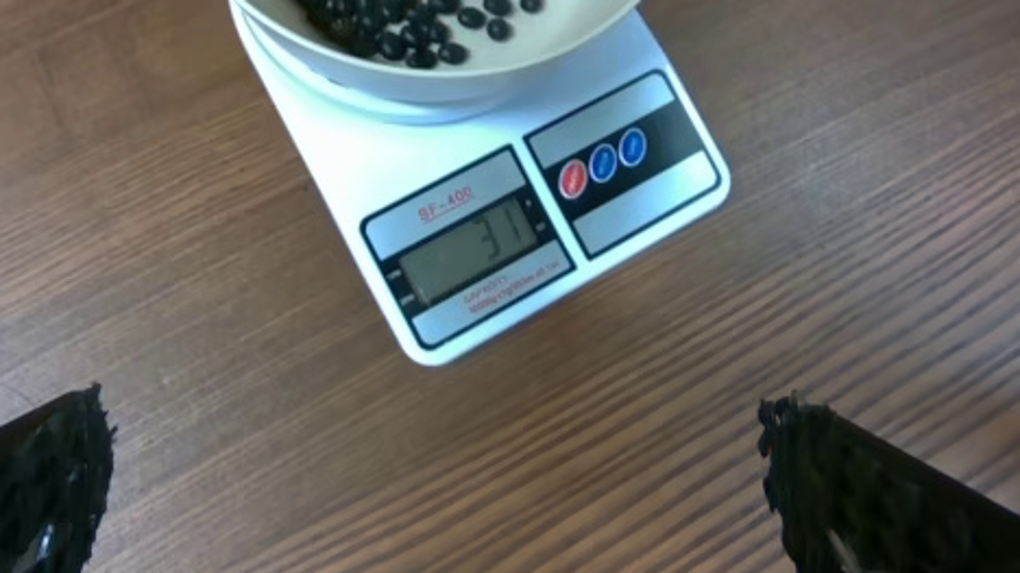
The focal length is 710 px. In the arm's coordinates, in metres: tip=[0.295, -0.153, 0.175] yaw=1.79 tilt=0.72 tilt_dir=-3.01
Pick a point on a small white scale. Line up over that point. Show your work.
Small white scale: at (500, 194)
Where the gripper would land: (418, 395)
Gap right in the image ≈ 0.030 m
Gap up in the image ≈ 0.075 m
Image right, in the arm's axes = (cos(yaw), sin(yaw)) = (cos(1.79), sin(1.79)) = (-0.217, 0.976)
Image up, in the arm's axes = (-sin(yaw), cos(yaw)) = (-0.976, -0.217)
Move = gap right * image right + gap up * image up = 0.030 * (-0.217, 0.976) + 0.075 * (-0.976, -0.217) = (-0.080, 0.013) m
Goal = tip + move = (0.295, -0.153) + (-0.080, 0.013) = (0.215, -0.140) m
Distance to move = sqrt((-0.080)^2 + 0.013^2) = 0.081 m
Lined up before moving (within 0.02 m)? 0.081 >= 0.02, so no
